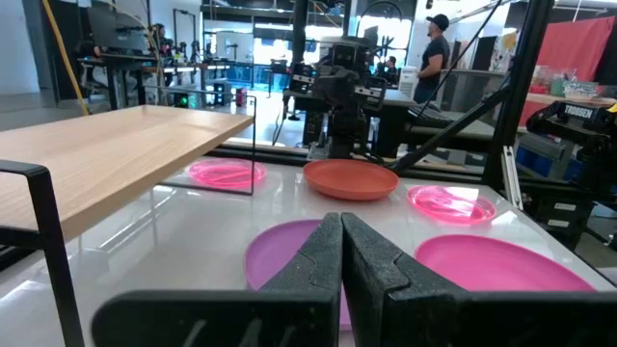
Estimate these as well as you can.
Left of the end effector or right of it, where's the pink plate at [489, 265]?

Right

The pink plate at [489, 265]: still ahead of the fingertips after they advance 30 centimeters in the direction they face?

Nope

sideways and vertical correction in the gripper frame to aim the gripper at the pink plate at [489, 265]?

23.1 centimeters to the right / 20.2 centimeters down

